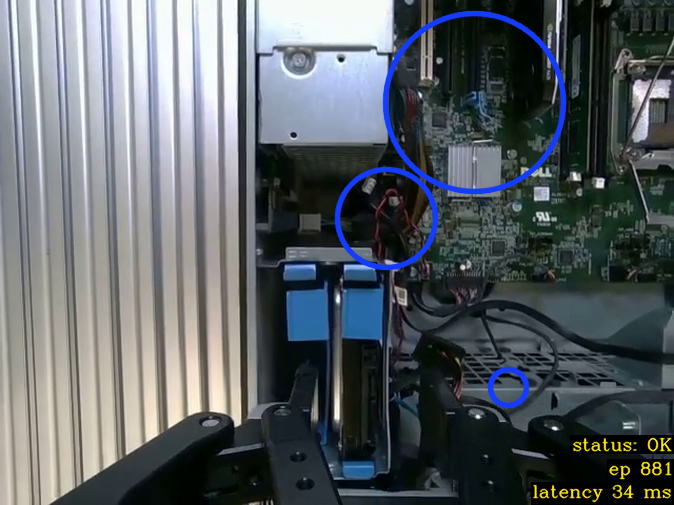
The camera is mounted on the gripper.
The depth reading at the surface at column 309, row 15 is 19.8 centimeters.
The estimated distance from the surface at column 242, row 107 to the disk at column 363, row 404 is 16.4 centimeters.
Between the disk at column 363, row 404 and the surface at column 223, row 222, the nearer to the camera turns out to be the disk at column 363, row 404.
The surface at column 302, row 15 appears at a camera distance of 19.8 centimeters.
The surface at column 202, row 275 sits 36.5 centimeters from the camera.
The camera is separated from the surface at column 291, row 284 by 21.5 centimeters.
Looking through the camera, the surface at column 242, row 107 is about 19.8 centimeters away.
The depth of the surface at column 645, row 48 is 34.3 centimeters.
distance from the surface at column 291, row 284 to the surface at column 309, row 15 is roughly 13.1 centimeters
